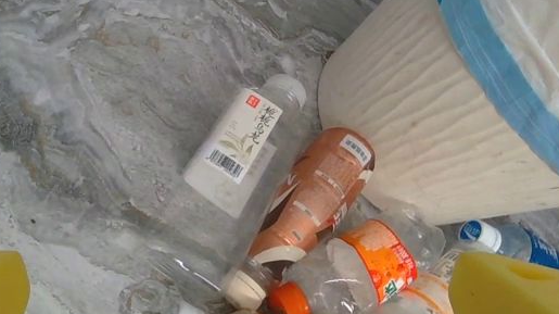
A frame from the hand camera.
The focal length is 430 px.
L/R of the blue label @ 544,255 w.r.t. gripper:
right
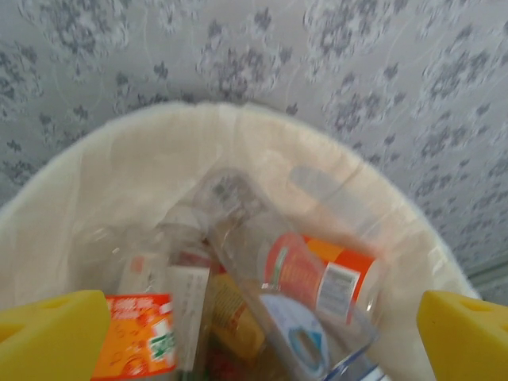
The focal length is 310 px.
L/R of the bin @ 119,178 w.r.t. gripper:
left
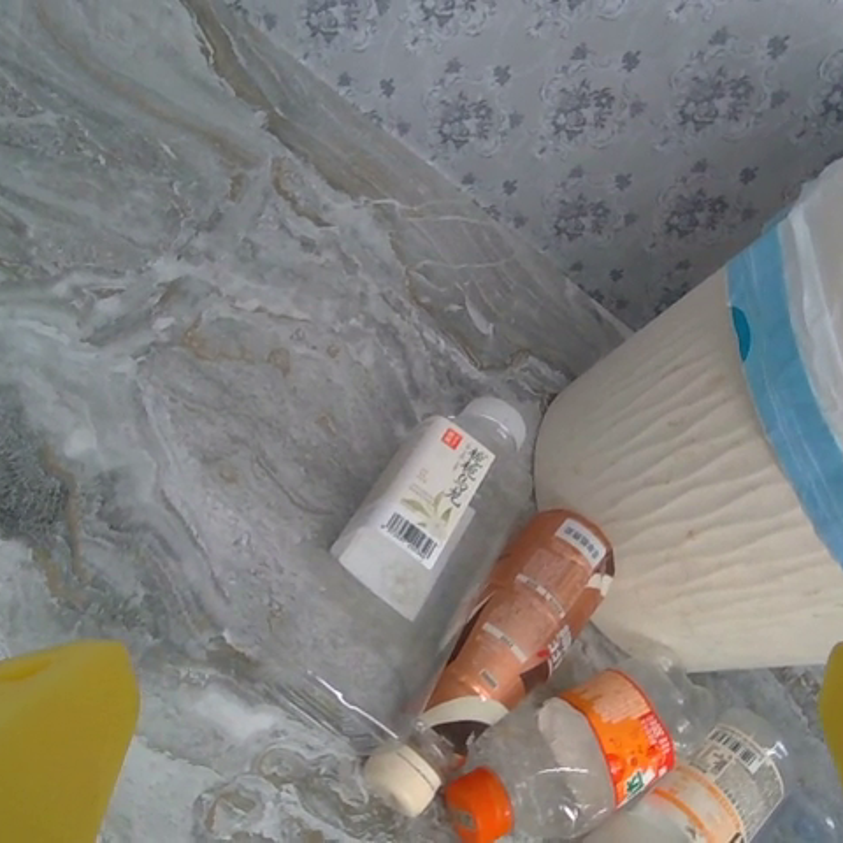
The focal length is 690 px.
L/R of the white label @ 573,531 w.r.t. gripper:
right
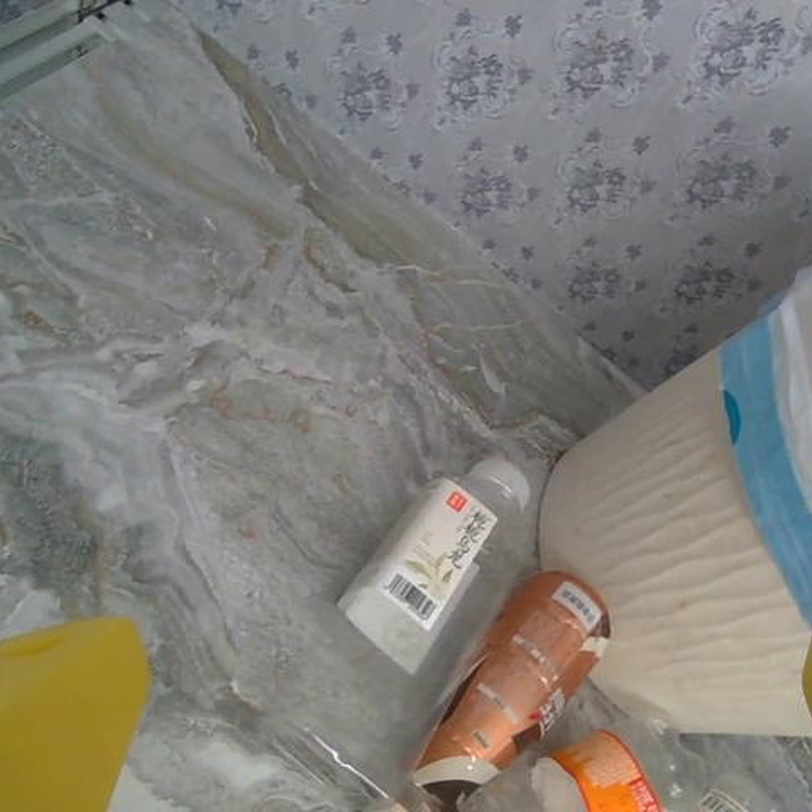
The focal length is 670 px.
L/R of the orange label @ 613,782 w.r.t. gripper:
right
